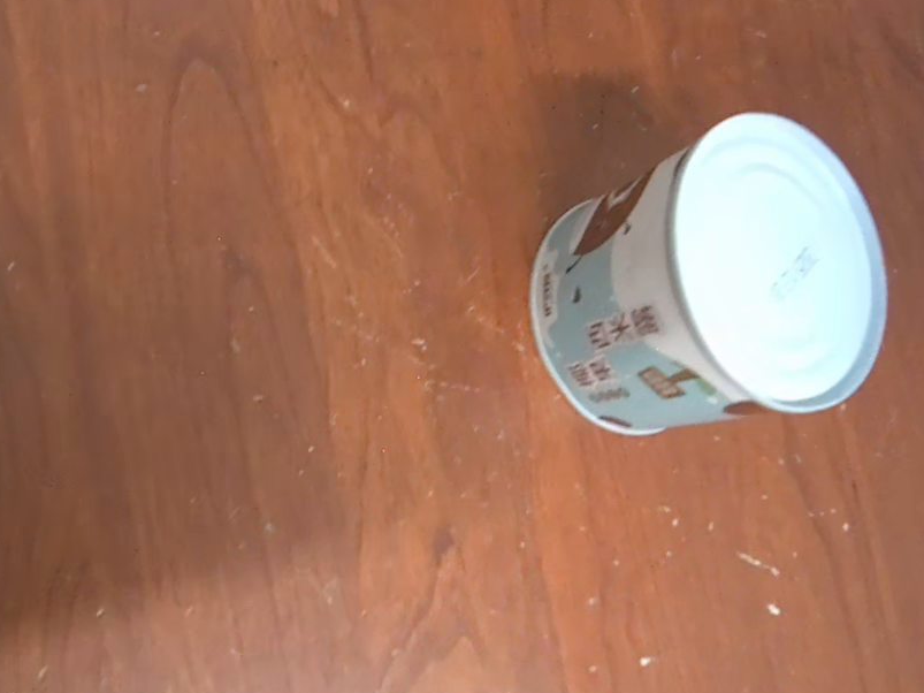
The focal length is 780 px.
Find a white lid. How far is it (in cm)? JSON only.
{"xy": [776, 238], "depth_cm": 20.6}
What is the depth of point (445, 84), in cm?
24.9
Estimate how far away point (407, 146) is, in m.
0.24
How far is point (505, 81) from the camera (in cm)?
25.8
